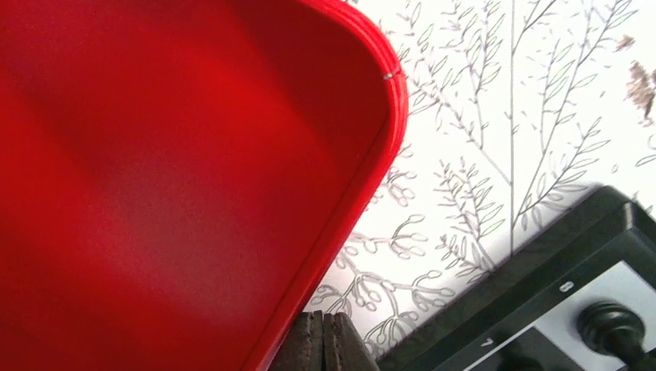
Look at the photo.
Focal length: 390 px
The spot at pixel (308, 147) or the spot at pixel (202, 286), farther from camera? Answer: the spot at pixel (202, 286)
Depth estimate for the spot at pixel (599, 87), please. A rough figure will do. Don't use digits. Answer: one hundred eighteen millimetres
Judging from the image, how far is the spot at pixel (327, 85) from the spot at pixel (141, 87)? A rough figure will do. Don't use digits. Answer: sixty-three millimetres
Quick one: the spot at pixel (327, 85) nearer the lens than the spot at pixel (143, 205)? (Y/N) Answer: Y
